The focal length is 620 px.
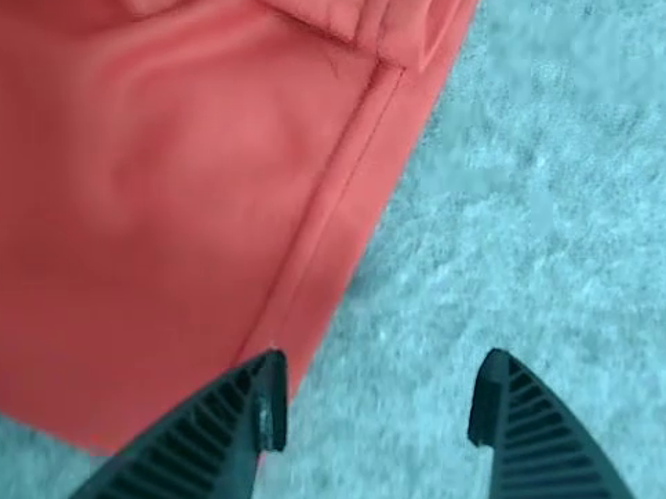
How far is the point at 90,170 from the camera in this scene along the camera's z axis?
16.6 centimetres

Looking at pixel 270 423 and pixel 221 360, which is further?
pixel 221 360

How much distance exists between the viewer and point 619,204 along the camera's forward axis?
0.569 ft

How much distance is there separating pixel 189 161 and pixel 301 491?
92 mm

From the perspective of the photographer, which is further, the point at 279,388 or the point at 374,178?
the point at 374,178

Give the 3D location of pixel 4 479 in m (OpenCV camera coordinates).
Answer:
(-0.086, 0.060, 0.166)

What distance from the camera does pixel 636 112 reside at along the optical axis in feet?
0.579

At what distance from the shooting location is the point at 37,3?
0.554ft

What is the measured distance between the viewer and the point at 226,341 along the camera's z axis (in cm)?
16.3

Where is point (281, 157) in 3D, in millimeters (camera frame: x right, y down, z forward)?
(-14, -25, 168)

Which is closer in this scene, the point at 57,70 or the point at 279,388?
the point at 279,388

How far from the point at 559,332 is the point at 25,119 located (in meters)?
0.153

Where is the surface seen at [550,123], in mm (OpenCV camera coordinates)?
(62, -36, 176)

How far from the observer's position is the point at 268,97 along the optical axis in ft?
0.554

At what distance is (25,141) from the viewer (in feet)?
0.546

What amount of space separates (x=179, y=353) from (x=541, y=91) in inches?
4.85

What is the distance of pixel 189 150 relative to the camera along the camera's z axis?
0.549 feet

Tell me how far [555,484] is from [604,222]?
104mm

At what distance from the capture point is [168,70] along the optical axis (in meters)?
0.168
